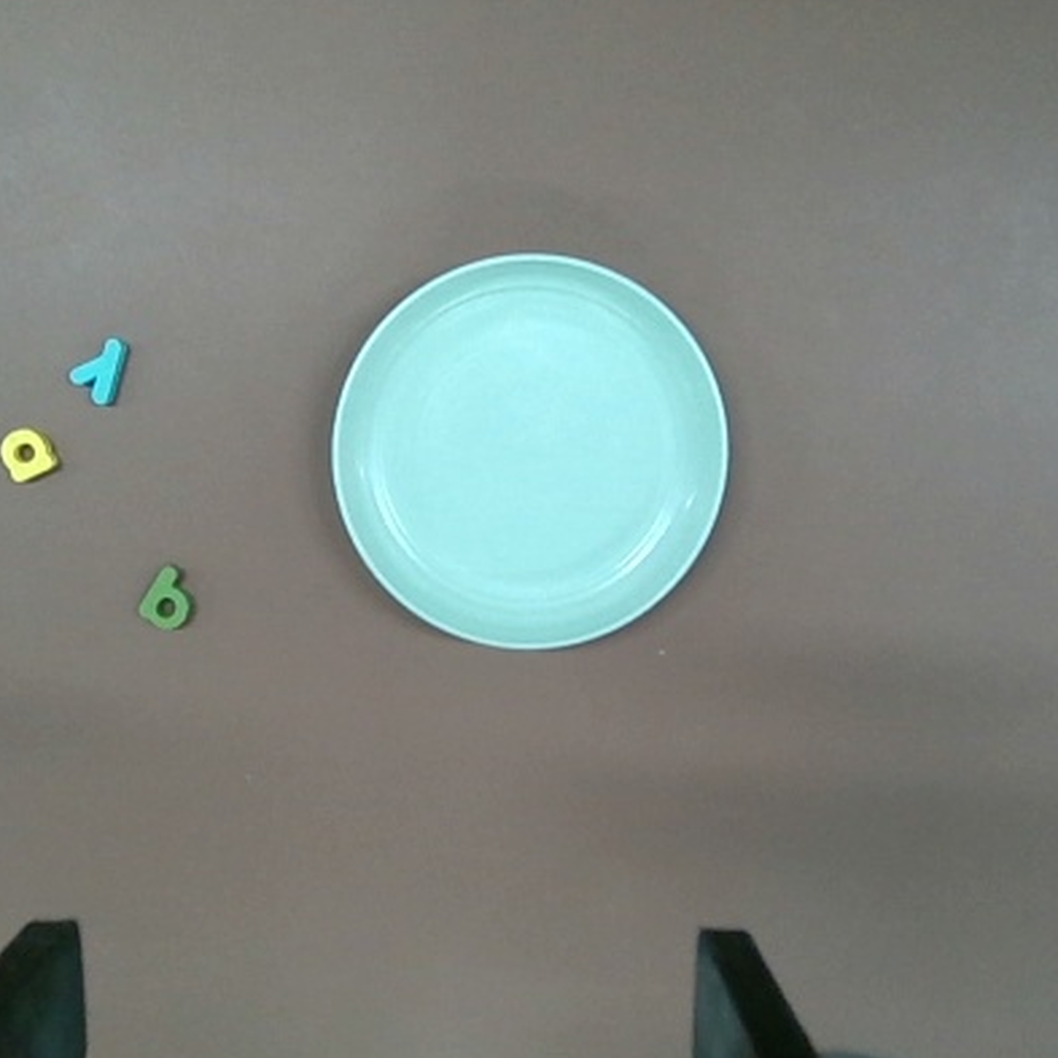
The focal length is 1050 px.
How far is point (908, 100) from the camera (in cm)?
51.2
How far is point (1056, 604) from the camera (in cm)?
55.3
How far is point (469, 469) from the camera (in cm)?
54.5
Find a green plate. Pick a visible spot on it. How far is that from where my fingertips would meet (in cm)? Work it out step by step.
Where the fingertips would meet: at (398, 951), depth ~ 16.4 cm
Green plate: at (531, 453), depth ~ 54.3 cm
Ahead = object depth - fingertip depth = 54.3 - 16.4 = 37.9 cm
Right of the fingertips ~ 4.4 cm
Down from the fingertips ~ -12.2 cm
Straight-line distance = sqrt(ahead**2 + right**2 + down**2) = sqrt(37.9**2 + 4.4**2 + (-12.2)**2) = 40.1 cm
